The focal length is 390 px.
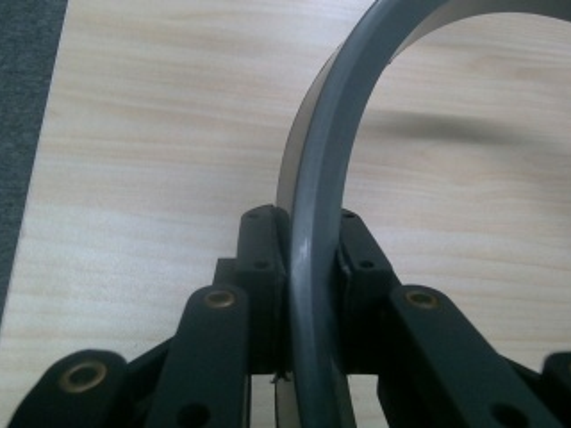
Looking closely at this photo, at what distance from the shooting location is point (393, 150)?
0.665 feet

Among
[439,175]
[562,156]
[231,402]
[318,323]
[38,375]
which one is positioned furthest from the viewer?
[562,156]

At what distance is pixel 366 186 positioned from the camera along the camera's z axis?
191mm

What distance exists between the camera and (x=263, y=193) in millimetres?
174

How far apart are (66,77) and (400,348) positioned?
0.174m

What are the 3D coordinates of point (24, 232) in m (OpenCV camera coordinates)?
(-0.099, 0.007, 0.140)

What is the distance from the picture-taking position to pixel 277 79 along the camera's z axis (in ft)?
0.646

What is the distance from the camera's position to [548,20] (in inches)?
11.03

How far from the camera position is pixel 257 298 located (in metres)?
0.077

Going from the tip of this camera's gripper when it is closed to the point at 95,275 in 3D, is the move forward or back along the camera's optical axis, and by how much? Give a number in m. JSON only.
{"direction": "forward", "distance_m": 0.028}

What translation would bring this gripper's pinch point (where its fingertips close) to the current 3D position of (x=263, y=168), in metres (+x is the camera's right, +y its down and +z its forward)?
(-0.013, -0.028, 0.064)

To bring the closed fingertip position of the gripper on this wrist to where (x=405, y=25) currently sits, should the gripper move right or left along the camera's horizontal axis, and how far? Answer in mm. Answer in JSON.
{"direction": "right", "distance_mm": 29}

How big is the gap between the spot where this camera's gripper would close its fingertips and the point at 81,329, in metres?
0.086

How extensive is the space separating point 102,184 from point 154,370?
4.33 inches

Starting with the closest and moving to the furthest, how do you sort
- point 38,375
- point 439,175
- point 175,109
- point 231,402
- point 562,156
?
point 231,402 < point 38,375 < point 175,109 < point 439,175 < point 562,156

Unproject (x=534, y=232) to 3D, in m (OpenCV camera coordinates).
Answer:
(0.131, 0.010, 0.212)

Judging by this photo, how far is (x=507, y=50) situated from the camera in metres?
0.257

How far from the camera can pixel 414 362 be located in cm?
6.2

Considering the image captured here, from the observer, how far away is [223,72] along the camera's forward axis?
18.9 cm

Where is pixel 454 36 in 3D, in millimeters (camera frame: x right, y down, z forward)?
(105, -111, 247)

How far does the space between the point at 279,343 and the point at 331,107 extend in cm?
5.4

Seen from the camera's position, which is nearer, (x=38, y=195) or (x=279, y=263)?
(x=279, y=263)

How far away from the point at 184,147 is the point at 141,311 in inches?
2.86

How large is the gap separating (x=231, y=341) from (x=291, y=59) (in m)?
0.176

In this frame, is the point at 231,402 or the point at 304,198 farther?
the point at 304,198

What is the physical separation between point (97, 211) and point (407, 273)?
138 millimetres
